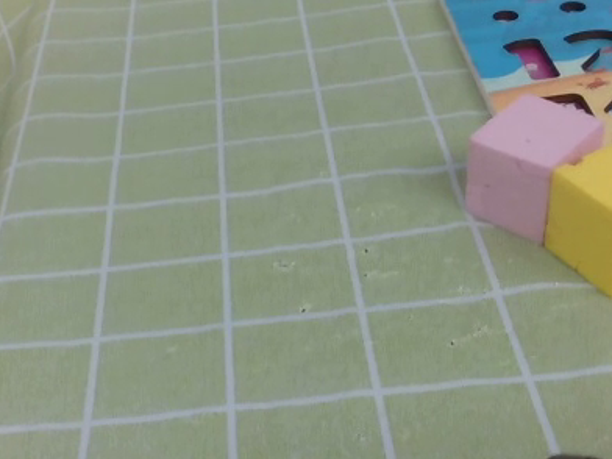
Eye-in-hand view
Pixel <22, 27> has a depth from the camera of 61.4 cm.
The range from the camera to pixel <208, 224> is 41.4 cm.
Relative to the camera, pixel <398, 91> sits at a depth of 49.2 cm.
Measured from the camera, the closer of pixel <25, 437> and pixel <350, 32> is pixel <25, 437>.
Given pixel <172, 128> and pixel <58, 330>, the farther one from the lens is pixel <172, 128>.
